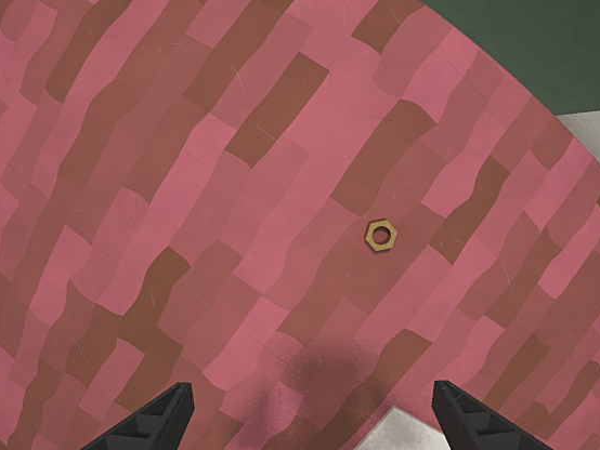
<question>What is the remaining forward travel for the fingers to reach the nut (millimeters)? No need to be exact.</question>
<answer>184 mm</answer>
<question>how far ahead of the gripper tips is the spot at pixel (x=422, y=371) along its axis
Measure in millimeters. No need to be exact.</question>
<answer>193 mm</answer>
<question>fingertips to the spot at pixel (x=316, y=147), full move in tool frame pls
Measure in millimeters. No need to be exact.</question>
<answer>3 mm right; 71 mm up; 191 mm forward</answer>
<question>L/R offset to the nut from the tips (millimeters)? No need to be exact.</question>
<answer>53 mm right</answer>
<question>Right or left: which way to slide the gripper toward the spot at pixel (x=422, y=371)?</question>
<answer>Right</answer>
